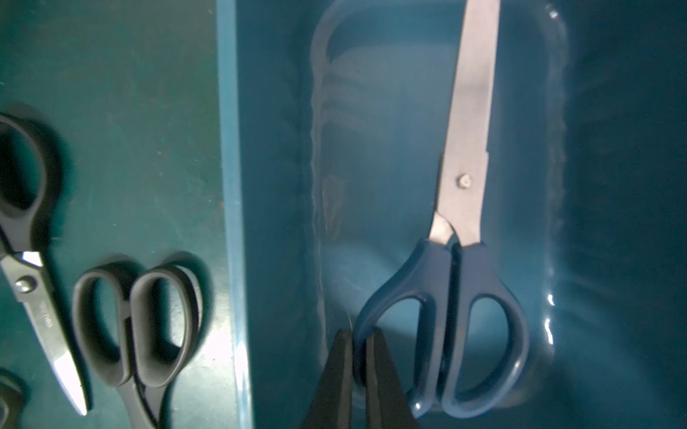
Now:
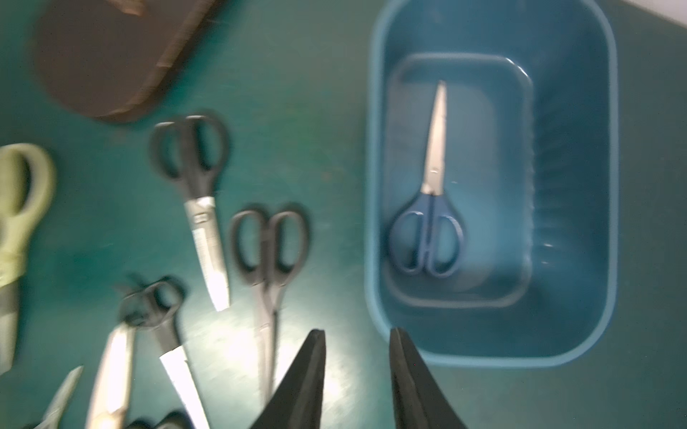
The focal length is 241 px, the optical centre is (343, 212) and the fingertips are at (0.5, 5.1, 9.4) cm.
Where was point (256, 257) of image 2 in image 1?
[121, 342]
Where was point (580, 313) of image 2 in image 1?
out of view
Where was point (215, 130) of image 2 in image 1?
[31, 140]
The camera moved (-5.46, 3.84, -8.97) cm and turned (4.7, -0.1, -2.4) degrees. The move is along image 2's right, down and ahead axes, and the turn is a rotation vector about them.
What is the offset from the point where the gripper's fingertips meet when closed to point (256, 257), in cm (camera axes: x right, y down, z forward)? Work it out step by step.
Same point in image 1: (121, 342)
Lens distortion: small
With the camera's turn undone = (121, 342) rotated by (-4.7, 0.1, 2.4) degrees = (105, 358)
Shift in x = 105 - 256 = -151 px
Pixels from centre = 105 - 343 = -238 px
Depth = (focal length * move right - pixels from centre * move ahead) / shift = (241 * (-5.46) - (-238) * (-8.97)) / (-151) = (-1315.86 - 2134.86) / (-151) = -3450.72 / (-151) = 22.9 cm
Right of the camera: about -8.2 cm
Down from the camera: about 4.0 cm
Offset = (right, down, depth) - fingertips = (-8.2, 4.0, 22.9) - (0.5, 5.1, 9.4) = (-8.7, -1.1, 13.5) cm
Would the fingertips close on that exact spot? no
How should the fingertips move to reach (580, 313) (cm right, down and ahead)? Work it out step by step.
Same point in image 1: out of view, so can't triangulate
Estimated depth: about 17.4 cm
Right of the camera: about 17.2 cm
Down from the camera: about 6.8 cm
Offset = (right, down, depth) - fingertips = (17.2, 6.8, 17.4) - (0.5, 5.1, 9.4) = (16.7, 1.7, 8.0) cm
Would the fingertips close on that exact spot? no
